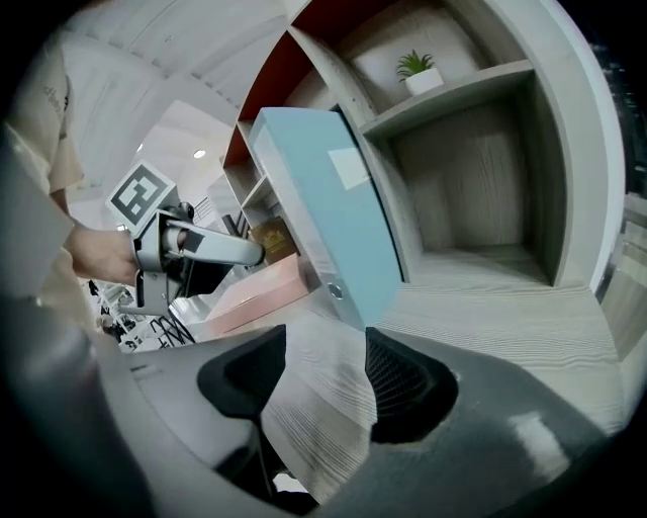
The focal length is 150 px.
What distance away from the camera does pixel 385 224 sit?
23.9cm

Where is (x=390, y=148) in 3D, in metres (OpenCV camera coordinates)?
(0.135, -0.214, 0.257)

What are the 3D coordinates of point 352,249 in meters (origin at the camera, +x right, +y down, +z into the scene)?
(0.036, -0.006, 0.189)

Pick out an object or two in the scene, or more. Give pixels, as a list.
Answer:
- potted plant [420,73]

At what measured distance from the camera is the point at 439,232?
0.295 metres

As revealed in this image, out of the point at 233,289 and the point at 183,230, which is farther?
the point at 233,289

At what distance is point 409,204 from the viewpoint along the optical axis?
11.57 inches

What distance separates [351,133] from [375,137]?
4.3 cm

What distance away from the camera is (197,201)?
403.8 cm

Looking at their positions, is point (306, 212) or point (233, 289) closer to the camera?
point (306, 212)

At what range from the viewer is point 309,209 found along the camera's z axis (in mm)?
157

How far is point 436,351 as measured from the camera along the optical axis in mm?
53

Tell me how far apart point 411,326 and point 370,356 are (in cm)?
14.0

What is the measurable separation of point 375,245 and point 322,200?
0.107m

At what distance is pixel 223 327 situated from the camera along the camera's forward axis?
0.369 metres

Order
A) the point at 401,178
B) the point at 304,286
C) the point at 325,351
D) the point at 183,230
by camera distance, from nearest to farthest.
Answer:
the point at 183,230 → the point at 325,351 → the point at 401,178 → the point at 304,286

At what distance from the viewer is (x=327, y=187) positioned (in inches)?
6.56

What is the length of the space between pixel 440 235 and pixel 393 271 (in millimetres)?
165
